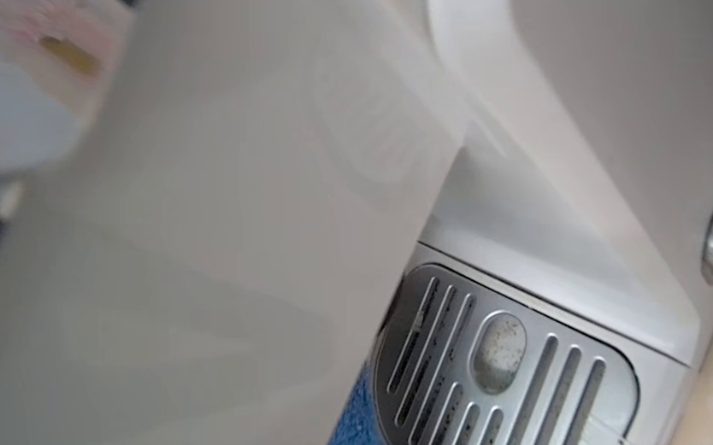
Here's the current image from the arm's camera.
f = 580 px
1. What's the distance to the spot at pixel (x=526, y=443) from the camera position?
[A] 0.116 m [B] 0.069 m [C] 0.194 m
[C] 0.194 m
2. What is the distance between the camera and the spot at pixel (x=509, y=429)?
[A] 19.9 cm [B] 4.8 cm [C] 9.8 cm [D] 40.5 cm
[A] 19.9 cm
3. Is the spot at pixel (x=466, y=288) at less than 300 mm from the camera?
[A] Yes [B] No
[A] Yes
